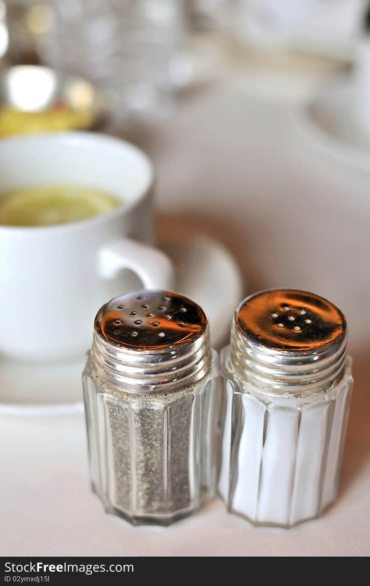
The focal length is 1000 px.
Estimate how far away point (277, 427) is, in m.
0.324
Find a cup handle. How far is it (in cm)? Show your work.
Pixel: (137, 263)
Opposite edges: (100, 250), (174, 275)
Span in the image = √((174 - 100)² + (275 - 250)²) = 78 px
Real span ≈ 2.9 cm
Distance = focal length × real span / span in the image = 1000 × 2.9 / 78 = 37.2 cm
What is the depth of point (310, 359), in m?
0.308
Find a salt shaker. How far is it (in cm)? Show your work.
Pixel: (284, 407)
Opposite edges: (275, 525), (292, 289)
Span in the image = √((292 - 275)² + (525 - 289)²) = 237 px
Real span ≈ 7.7 cm
Distance = focal length × real span / span in the image = 1000 × 7.7 / 237 = 32.5 cm
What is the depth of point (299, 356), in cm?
30.6
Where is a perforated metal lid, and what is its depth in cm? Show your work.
Pixel: (288, 340)
Opposite edges: (232, 333), (344, 347)
Span in the image = √((344 - 232)² + (347 - 333)²) = 113 px
Real span ≈ 3.6 cm
Distance = focal length × real span / span in the image = 1000 × 3.6 / 113 = 31.9 cm
